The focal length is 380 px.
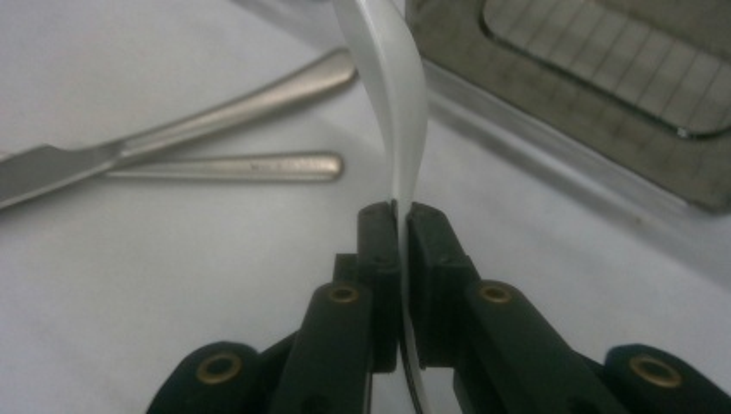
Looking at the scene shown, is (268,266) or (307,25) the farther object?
(307,25)

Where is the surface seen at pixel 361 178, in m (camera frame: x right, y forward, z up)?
(-0.002, 0.158, 0.012)

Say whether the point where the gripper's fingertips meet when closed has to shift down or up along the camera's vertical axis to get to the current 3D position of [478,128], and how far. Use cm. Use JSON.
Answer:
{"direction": "up", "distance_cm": 4.0}

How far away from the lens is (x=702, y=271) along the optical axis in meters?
0.139

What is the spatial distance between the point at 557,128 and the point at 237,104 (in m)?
0.140

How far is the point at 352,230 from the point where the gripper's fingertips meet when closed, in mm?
43

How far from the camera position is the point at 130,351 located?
0.146m

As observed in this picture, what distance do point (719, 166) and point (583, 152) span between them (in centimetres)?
4.2

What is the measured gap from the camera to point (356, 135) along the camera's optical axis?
164 mm

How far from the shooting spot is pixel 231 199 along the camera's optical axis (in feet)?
0.524

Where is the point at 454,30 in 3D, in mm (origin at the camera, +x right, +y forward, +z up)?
(34, 143, 68)

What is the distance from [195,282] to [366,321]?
114 mm

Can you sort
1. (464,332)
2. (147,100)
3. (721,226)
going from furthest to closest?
1. (147,100)
2. (721,226)
3. (464,332)

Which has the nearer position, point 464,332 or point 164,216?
point 464,332

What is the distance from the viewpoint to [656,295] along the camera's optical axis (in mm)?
138

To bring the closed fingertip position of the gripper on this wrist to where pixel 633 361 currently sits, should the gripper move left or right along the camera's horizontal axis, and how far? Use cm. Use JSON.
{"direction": "right", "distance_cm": 3.1}

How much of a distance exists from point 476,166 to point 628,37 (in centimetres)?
9.2

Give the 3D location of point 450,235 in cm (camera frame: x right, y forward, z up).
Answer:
(1.9, 8.4, -0.6)

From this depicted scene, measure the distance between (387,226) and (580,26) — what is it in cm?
14.9

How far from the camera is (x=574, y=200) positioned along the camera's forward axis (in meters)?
0.149

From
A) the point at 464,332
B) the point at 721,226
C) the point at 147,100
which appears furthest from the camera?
the point at 147,100

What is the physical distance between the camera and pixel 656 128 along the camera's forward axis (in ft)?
0.407

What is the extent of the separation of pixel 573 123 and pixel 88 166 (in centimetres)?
20.2

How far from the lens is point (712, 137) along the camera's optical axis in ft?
0.376

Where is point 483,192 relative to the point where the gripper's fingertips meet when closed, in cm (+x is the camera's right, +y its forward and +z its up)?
(4.0, 4.1, 1.3)

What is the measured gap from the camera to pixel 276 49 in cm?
17.9
